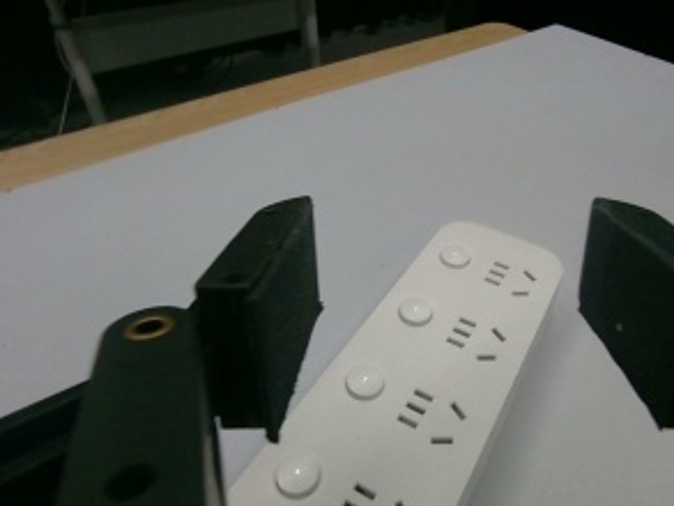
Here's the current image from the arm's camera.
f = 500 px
I'd like to know the width of the round button at pixel 297,472.
Answer:
1.4 centimeters
Distance from the power strip at pixel 371,470 to the round button at pixel 297,472?
Answer:
2.5 centimeters
